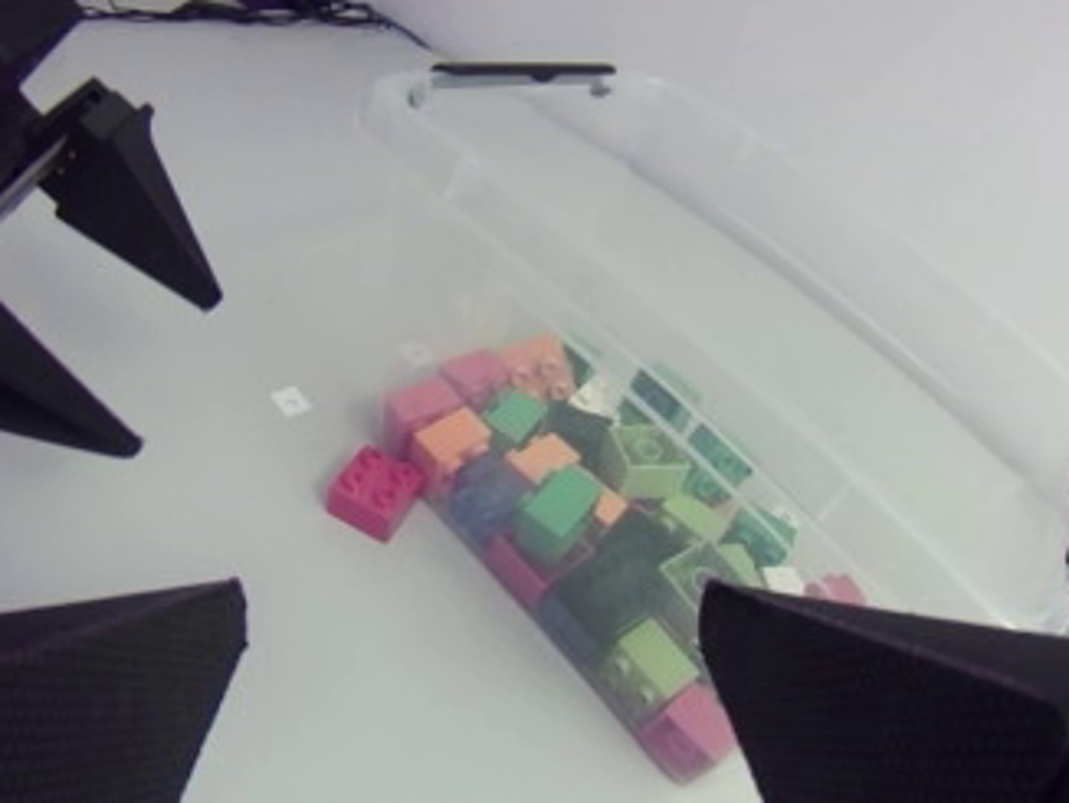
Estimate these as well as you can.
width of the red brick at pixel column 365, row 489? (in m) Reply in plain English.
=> The red brick at pixel column 365, row 489 has a width of 0.035 metres.
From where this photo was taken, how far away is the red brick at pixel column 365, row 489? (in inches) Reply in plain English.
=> The camera sees the red brick at pixel column 365, row 489 at a depth of 12.7 inches.
